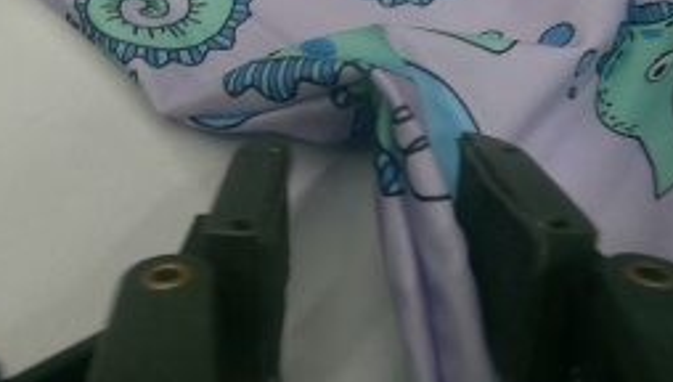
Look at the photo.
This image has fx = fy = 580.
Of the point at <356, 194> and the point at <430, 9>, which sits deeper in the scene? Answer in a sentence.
The point at <430, 9> is further.
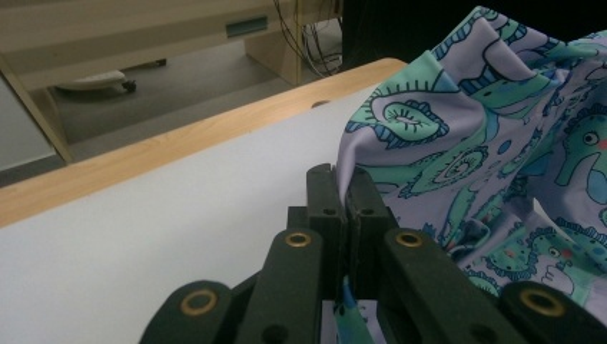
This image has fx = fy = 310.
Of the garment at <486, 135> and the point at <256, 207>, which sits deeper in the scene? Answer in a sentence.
The point at <256, 207> is further.
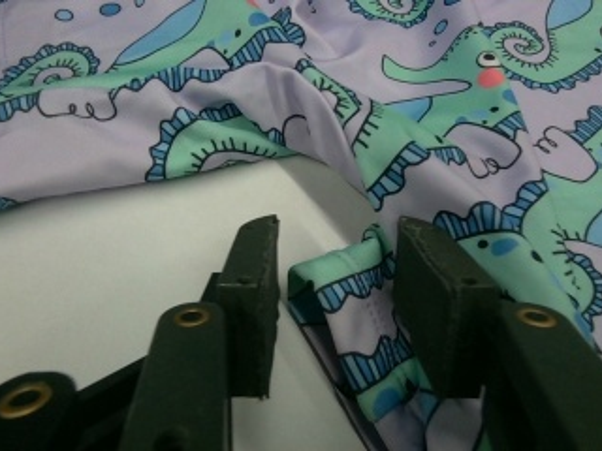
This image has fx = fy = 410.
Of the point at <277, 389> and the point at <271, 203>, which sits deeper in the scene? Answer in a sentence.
The point at <271, 203> is further.
